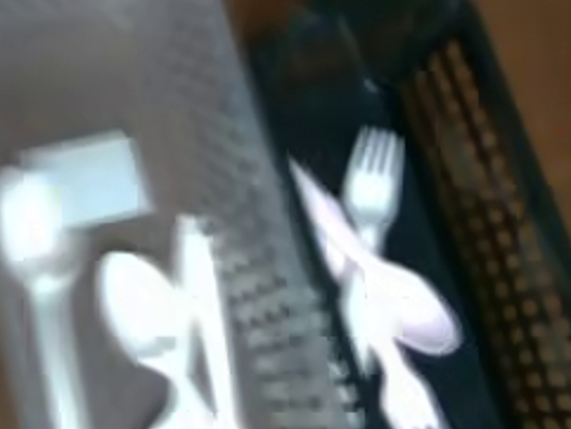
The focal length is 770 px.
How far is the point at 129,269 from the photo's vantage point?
383 mm

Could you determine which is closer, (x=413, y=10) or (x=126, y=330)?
(x=126, y=330)

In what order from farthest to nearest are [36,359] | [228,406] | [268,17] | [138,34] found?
[268,17] > [138,34] > [228,406] > [36,359]

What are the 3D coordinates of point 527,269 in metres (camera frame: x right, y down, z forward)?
(0.117, 0.027, 0.409)

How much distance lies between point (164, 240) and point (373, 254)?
112 mm

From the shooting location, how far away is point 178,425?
0.386m

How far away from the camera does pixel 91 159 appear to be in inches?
15.96

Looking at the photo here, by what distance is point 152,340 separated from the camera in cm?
38.4

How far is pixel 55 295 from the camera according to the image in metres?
0.383

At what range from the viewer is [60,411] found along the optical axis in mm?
369

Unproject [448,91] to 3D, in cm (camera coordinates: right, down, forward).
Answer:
(8.2, -6.4, 42.3)

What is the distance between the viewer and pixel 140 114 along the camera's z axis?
422mm

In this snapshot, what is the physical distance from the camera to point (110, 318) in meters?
0.381

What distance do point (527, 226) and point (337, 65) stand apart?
13.4cm

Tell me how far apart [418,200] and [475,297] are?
0.202ft

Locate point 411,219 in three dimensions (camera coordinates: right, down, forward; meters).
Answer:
(0.068, 0.003, 0.453)

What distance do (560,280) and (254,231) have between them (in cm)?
14.9

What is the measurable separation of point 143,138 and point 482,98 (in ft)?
0.572

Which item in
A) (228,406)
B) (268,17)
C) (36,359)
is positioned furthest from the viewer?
(268,17)

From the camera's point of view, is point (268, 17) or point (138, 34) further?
point (268, 17)

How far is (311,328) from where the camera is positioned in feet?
1.094

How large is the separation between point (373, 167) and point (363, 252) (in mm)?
54
